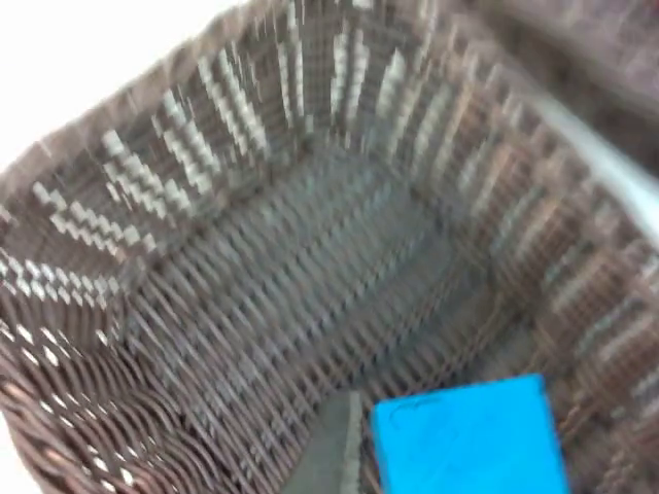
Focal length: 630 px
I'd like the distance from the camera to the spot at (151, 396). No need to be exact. About 23 cm.
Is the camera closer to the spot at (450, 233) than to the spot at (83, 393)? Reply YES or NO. NO.
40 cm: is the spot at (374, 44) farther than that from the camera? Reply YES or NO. NO.
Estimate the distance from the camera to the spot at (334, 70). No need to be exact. About 24 cm.
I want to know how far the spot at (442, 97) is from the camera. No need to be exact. About 23 cm.
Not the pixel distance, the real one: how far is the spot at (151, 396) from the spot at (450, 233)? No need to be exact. About 13 cm.
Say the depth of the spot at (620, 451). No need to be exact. About 23 cm.
